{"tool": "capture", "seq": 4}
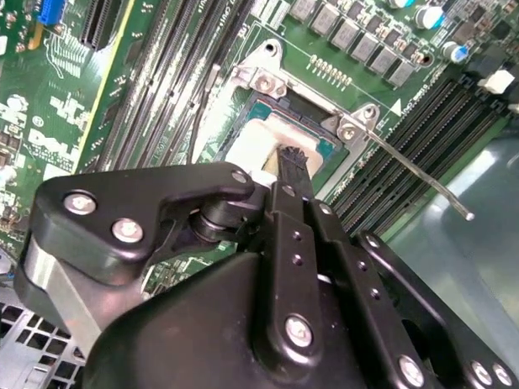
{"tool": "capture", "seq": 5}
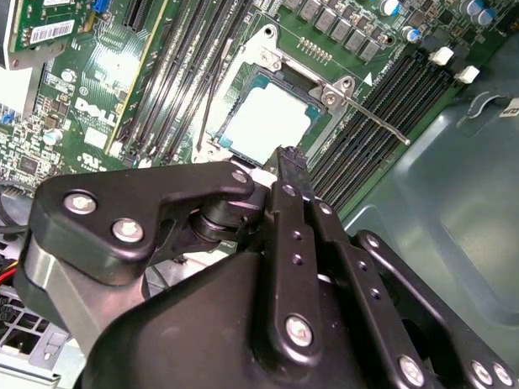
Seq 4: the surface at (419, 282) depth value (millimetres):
108
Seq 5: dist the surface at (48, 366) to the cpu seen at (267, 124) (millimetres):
226
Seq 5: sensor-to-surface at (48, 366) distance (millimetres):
232
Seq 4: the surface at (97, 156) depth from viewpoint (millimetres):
163
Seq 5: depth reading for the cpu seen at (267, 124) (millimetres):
208
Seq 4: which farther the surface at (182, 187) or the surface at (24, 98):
surface at (24, 98)
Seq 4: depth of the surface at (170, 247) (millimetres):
102
